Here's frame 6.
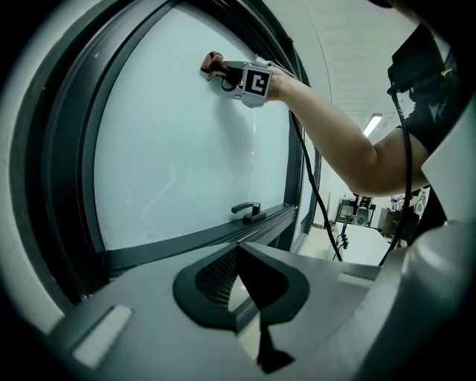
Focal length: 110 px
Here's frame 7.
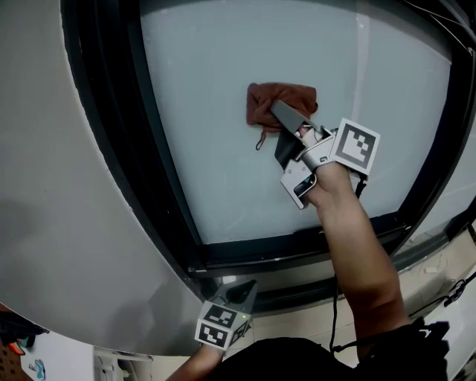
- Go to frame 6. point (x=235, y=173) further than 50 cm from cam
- no
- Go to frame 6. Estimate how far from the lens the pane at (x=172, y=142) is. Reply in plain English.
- That's 19.8 cm.
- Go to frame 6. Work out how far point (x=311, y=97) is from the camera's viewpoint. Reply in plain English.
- The depth is 14.0 cm.
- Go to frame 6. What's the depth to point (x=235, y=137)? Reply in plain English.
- Point (x=235, y=137) sits about 32.5 cm away.
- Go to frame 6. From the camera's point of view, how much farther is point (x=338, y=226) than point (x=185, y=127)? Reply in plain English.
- Close to 115.2 cm.
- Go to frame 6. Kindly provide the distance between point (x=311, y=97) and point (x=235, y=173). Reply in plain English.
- I'd say 26.5 cm.
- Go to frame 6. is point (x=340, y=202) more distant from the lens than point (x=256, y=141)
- yes
